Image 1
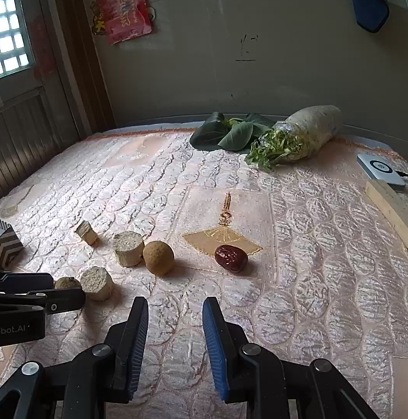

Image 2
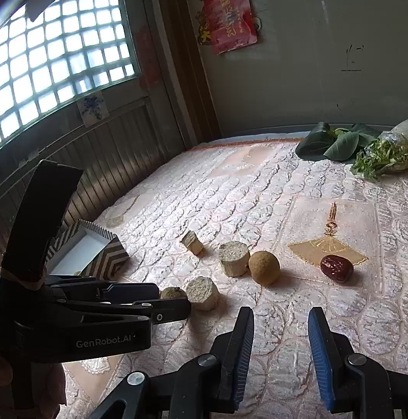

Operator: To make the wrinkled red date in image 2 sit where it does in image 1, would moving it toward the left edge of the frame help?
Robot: Yes
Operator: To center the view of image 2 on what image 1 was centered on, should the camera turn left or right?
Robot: Right
